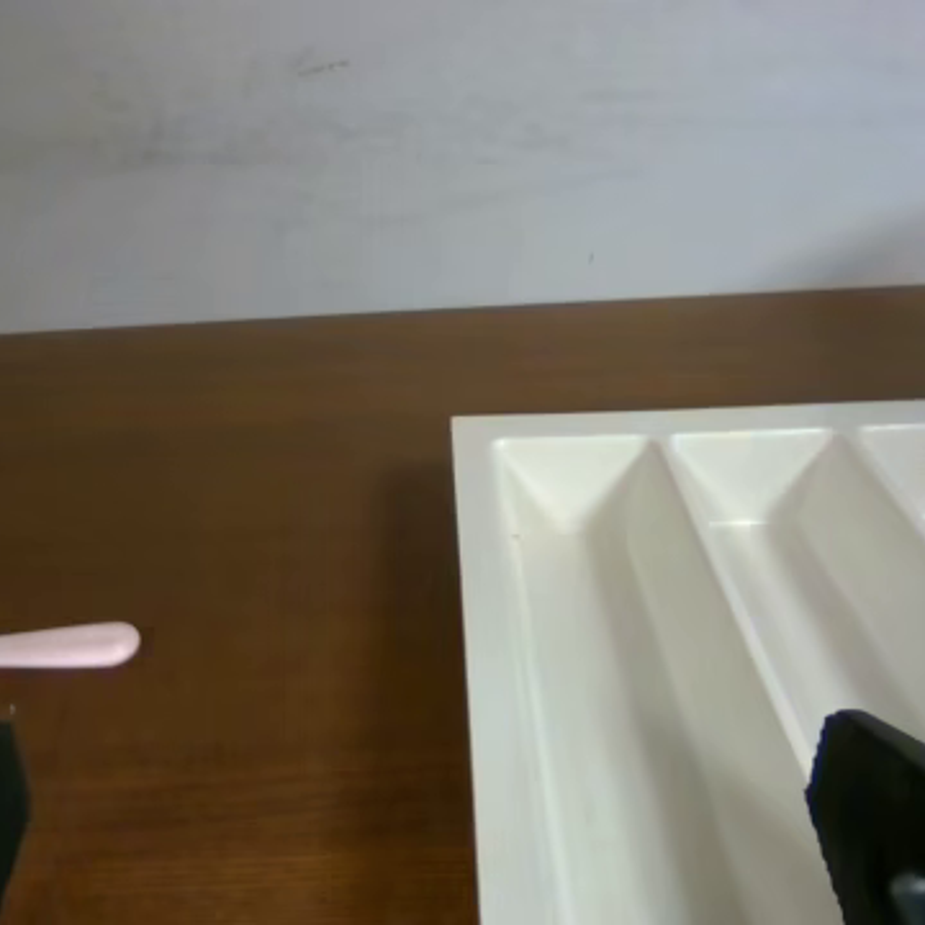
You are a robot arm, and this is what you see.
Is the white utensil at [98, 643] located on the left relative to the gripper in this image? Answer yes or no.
yes
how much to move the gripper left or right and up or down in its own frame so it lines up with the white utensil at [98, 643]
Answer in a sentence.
It's 5.2 inches to the left and 5.6 inches down in the gripper's frame.
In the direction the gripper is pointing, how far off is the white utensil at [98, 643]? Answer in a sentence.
Along the gripper's pointing direction, the white utensil at [98, 643] lies ahead of the fingertips by 8.0 inches.
